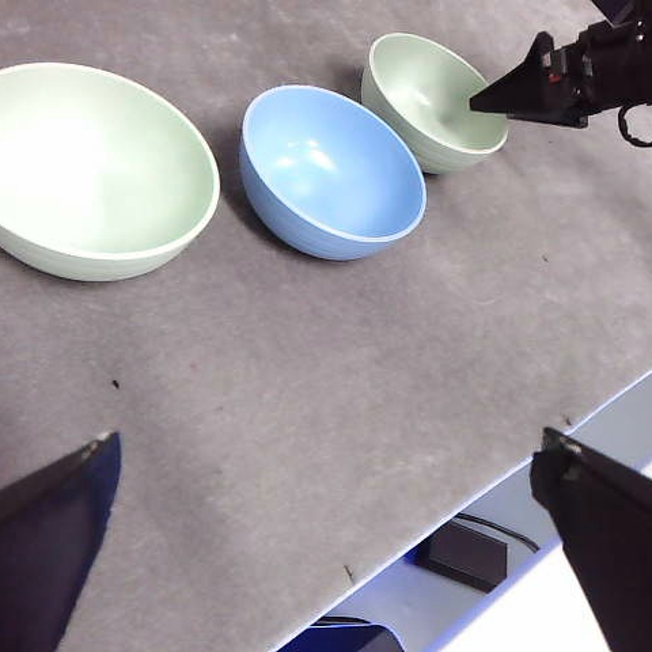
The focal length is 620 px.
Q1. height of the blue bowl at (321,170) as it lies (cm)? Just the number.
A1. 5.7

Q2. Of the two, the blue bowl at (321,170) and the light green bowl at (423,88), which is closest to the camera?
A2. blue bowl

